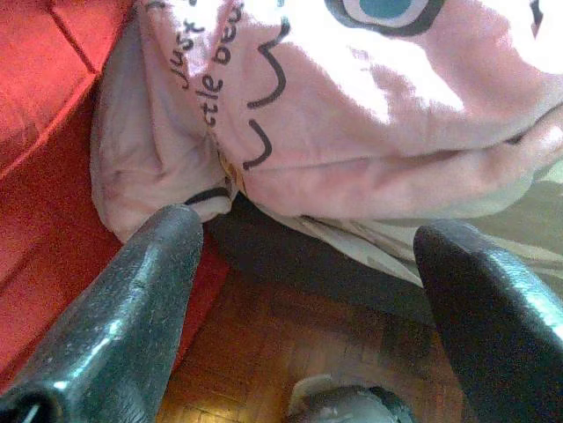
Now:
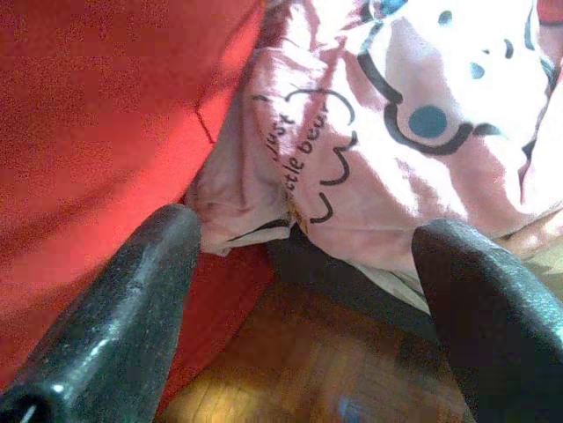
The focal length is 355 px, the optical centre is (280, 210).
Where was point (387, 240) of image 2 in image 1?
[351, 174]
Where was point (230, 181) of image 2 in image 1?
[141, 140]
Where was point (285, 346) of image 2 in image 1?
[252, 353]
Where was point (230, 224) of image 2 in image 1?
[147, 196]
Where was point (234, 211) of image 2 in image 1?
[149, 177]
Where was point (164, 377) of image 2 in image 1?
on the gripper
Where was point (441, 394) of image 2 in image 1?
[436, 380]
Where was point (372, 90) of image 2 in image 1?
out of view
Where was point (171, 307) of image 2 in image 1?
on the gripper
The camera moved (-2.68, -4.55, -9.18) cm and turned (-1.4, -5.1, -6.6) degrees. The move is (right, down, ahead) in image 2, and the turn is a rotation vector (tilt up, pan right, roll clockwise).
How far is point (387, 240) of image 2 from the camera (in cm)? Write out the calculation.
Same point in image 1: (351, 174)
Lens distortion: small
Corrected for the turn = (351, 174) rotated by (1.4, 5.1, 6.6) degrees = (389, 175)
Shift in y = 175 - 240 = -65 px
Pixels from centre = 175 - 210 = -35 px
Depth = (focal length * move down - pixels from centre * move ahead) / shift = (355 * (-4.55) - (-35) * (-9.18)) / (-65) = (-1615.25 - 321.3) / (-65) = -1936.55 / (-65) = 29.8 cm
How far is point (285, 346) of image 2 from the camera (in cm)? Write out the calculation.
Same point in image 1: (252, 353)
Lens distortion: small
Corrected for the turn = (252, 353) rotated by (1.4, 5.1, 6.6) degrees = (268, 340)
Shift in x = 268 - 285 = -17 px
Pixels from centre = 268 - 280 = -12 px
Depth = (focal length * move right - pixels from centre * move ahead) / shift = (355 * (-2.68) - (-12) * (-9.18)) / (-17) = (-951.4 - 110.16) / (-17) = -1061.56 / (-17) = 62.4 cm
